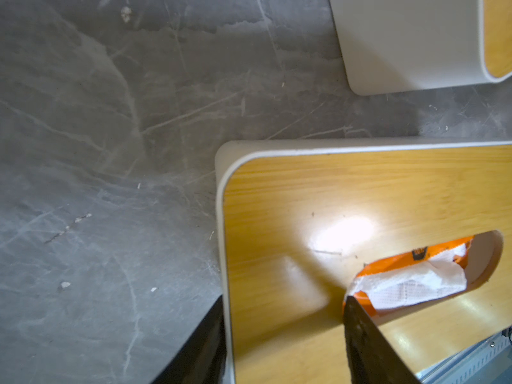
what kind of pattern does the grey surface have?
It has a marble-like look, with pale veins and streaks running across the grey.

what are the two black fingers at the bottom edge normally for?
They're gripper fingers, used to grasp and hold objects.

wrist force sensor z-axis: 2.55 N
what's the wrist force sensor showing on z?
It's showing 2.55 N on the z-axis.

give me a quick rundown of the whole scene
A pale box with a wood-look top sits on a grey surface, and an orange and white packet shows through the slot in its top. Part of a similar box is at the upper right, and two black gripper fingers reach in from the bottom. Some metallic hardware is just visible in the lower right corner.

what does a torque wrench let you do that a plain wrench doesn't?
It lets you tighten a fastener to a specific torque.

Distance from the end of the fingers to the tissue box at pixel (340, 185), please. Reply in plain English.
The gap is 5.7 centimetres.

